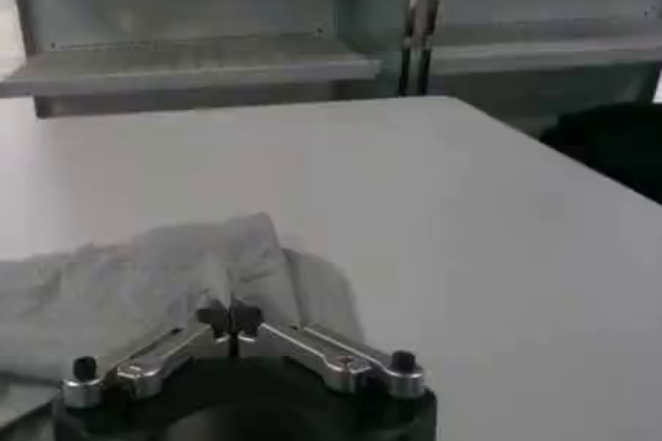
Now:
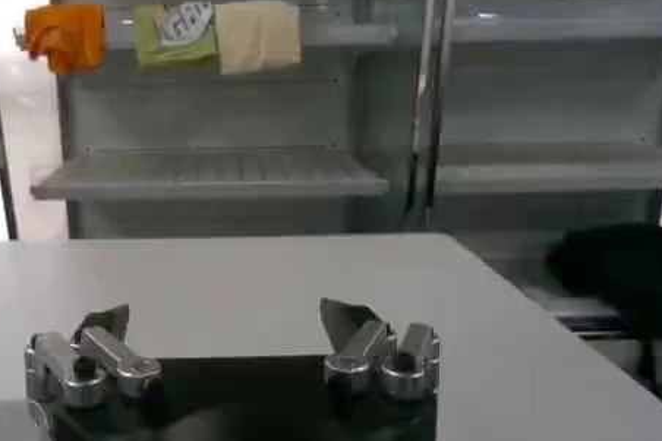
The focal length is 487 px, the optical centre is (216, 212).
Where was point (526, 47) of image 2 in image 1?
out of view
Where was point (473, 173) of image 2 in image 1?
[470, 52]
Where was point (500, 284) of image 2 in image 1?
[518, 140]
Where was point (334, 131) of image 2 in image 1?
[321, 14]
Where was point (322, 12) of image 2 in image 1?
out of view
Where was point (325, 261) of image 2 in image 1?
[323, 127]
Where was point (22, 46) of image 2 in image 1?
out of view
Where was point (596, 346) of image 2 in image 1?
hidden
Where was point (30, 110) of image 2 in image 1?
out of view
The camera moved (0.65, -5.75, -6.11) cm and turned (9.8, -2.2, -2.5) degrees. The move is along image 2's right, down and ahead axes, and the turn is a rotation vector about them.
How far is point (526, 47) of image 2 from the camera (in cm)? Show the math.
Match in image 1: out of view, so can't triangulate
Estimated depth ≈ 146.3 cm
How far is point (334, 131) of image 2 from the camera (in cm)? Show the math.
Match in image 1: (321, 14)
Lens distortion: small
Without the rotation = (321, 14) rotated by (-9.8, 2.2, 2.5) degrees = (341, 109)
Disparity in y = 109 - 131 = -22 px
Pixels from centre = 109 - 212 = -103 px
Depth = (focal length · move down - pixels from centre · move ahead) / disparity = (487 · (-5.75) - (-103) · (-6.11)) / (-22) = (-2800.25 - 629.33) / (-22) = -3429.58 / (-22) = 155.9 cm
